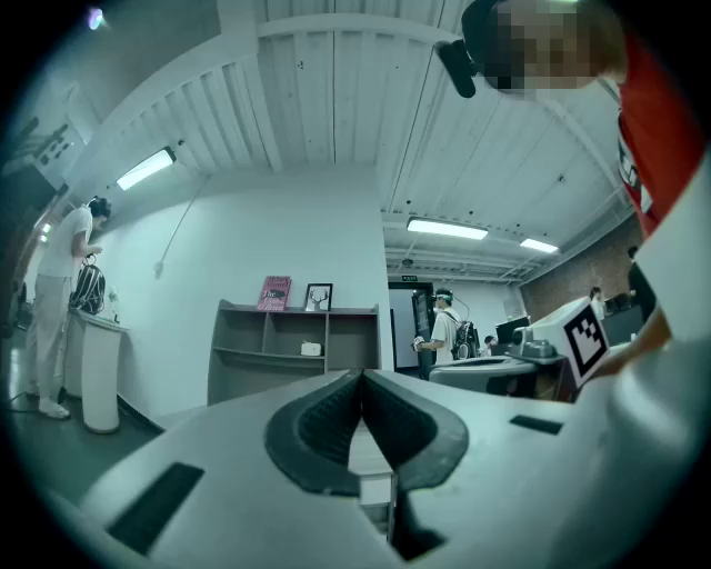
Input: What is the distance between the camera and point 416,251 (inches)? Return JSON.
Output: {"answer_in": 112.7}
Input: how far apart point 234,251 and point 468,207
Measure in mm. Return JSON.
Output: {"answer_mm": 2780}
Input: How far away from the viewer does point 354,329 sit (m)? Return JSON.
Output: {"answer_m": 0.904}
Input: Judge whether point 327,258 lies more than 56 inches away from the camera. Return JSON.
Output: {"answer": false}
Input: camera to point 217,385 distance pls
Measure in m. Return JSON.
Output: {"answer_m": 0.661}
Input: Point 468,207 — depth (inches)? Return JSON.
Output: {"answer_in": 78.7}
